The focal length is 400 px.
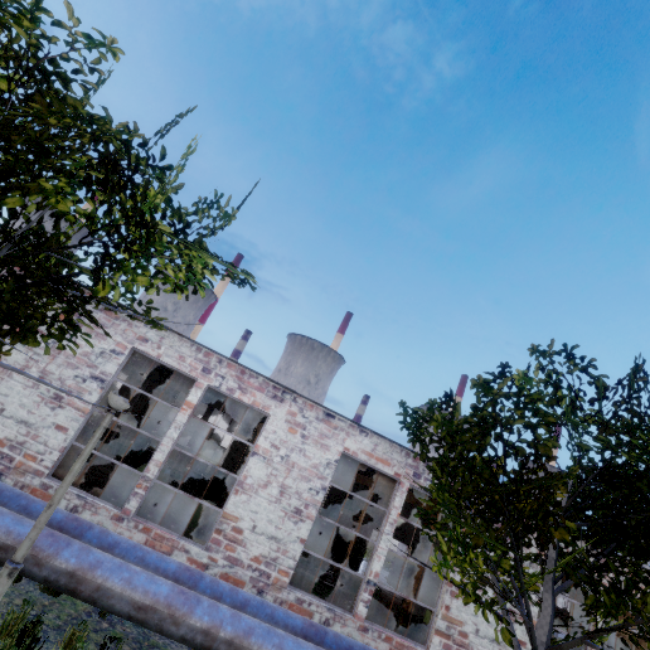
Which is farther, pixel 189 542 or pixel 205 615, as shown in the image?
pixel 189 542

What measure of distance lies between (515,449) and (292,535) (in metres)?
6.61

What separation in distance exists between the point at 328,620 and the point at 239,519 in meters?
2.96

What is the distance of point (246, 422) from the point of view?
21693 mm

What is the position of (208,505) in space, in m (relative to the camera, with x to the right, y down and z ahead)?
(-2.65, 4.09, 9.42)

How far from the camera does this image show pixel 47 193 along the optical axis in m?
4.22

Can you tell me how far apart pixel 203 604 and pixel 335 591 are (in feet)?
18.7

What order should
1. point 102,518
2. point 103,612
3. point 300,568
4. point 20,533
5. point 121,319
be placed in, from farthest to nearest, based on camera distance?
point 300,568 > point 121,319 > point 102,518 > point 103,612 > point 20,533

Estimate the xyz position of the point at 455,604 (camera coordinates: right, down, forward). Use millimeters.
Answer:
(3162, 6745, 10125)

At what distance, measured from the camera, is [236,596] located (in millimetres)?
7101

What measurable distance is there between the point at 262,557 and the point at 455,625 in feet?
16.3

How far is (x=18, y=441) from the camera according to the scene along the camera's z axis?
872 cm

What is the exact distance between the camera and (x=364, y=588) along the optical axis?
31.9 ft

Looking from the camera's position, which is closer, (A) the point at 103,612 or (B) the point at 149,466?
(A) the point at 103,612

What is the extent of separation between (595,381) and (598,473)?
5.18 feet

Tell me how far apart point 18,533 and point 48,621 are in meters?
1.77

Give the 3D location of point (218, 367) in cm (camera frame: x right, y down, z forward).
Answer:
(-263, 103, 1006)

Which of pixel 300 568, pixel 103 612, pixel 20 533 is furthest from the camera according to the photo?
pixel 300 568

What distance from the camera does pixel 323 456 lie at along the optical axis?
10168mm

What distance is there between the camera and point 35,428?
29.0 feet

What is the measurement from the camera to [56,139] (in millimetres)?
4280

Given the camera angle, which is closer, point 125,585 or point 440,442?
point 125,585

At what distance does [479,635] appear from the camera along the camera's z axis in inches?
397
